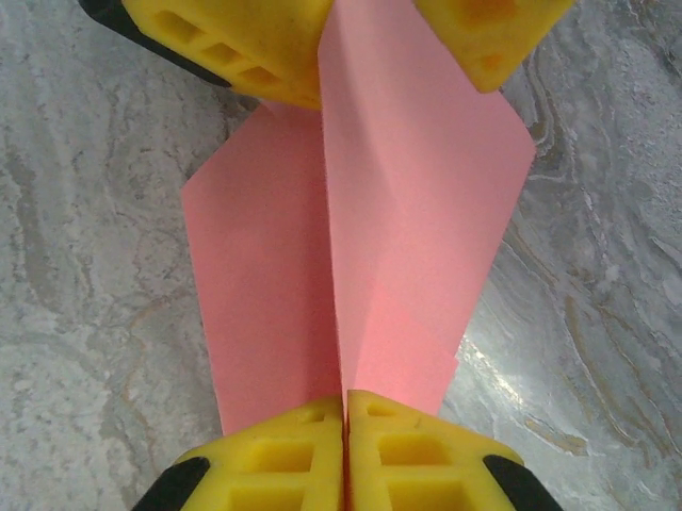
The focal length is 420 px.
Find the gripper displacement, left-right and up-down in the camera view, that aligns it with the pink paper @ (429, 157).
Pointing the fingers straight at the pink paper @ (429, 157) calls for a shift of 0.030 meters to the right and 0.041 meters up.
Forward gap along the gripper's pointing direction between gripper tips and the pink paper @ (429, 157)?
Looking down the gripper's axis, the fingertips are behind the pink paper @ (429, 157) by 0.078 meters.
